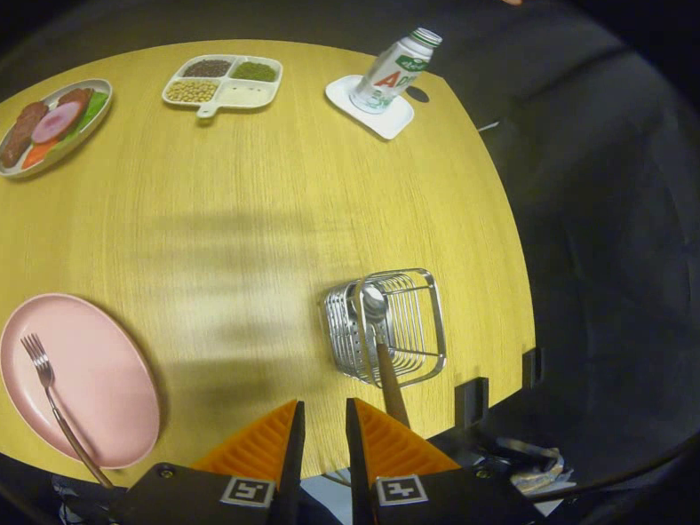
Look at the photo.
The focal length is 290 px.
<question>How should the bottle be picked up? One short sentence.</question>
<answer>Grip it gently around the body and keep it upright.</answer>
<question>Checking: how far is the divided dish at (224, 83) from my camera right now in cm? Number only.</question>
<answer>31.1</answer>
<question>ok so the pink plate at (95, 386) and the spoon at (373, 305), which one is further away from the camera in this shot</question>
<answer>spoon</answer>
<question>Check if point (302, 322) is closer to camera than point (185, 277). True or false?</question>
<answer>False.</answer>
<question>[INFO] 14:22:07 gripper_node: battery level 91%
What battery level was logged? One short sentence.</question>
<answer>The logged battery level was 91%.</answer>
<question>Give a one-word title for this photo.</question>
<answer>Tabletop</answer>
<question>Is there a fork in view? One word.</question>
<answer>Yes</answer>
